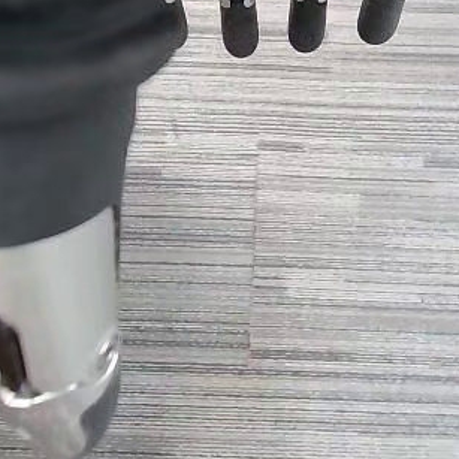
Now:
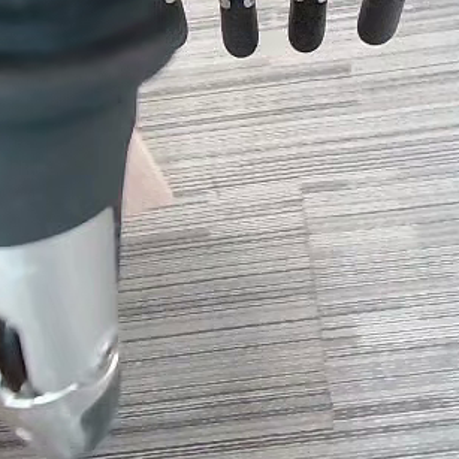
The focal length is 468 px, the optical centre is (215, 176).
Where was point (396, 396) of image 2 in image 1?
[310, 346]
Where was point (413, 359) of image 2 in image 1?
[331, 315]
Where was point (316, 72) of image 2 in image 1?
hidden
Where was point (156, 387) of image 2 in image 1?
hidden
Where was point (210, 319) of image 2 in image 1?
[150, 253]
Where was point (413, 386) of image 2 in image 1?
[327, 339]
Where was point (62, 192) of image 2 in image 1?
on the gripper
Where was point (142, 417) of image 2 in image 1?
hidden
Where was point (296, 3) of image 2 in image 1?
on the gripper
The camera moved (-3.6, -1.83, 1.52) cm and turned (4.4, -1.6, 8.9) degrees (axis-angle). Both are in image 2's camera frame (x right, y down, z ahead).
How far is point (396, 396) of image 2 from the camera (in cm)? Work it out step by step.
In image 1: (310, 346)
Lens distortion: small
Corrected for the turn = (310, 346) rotated by (-4.4, 1.6, -8.9) degrees = (356, 370)
Shift in x = 356 - 396 = -40 px
Pixels from centre = 356 - 215 = 141 px
Depth = (focal length * move right - pixels from centre * move ahead) / shift = (468 * (-3.6) - 141 * 1.52) / (-40) = (-1684.8 - 214.32) / (-40) = -1899.12 / (-40) = 47.5 cm
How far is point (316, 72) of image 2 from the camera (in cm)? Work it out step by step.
In image 1: hidden, so can't triangulate
Depth by eye ~ 65.9 cm
